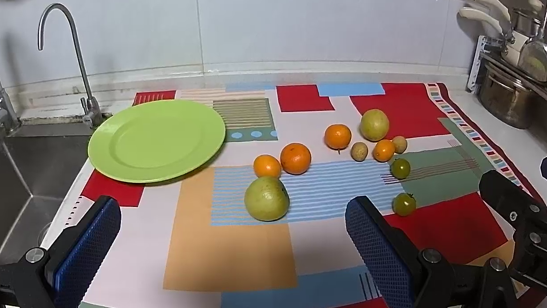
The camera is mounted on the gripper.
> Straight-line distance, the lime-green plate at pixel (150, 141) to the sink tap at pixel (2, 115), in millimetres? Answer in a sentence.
The segment joining the lime-green plate at pixel (150, 141) and the sink tap at pixel (2, 115) has a length of 413 millimetres.
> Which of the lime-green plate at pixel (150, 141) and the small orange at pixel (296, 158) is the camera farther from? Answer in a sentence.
Of the lime-green plate at pixel (150, 141) and the small orange at pixel (296, 158), the more remote from the camera is the lime-green plate.
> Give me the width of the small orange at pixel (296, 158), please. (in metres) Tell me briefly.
The small orange at pixel (296, 158) measures 0.041 metres across.
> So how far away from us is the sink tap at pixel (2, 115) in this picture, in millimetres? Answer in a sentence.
Relative to the camera, the sink tap at pixel (2, 115) sits at a depth of 470 millimetres.
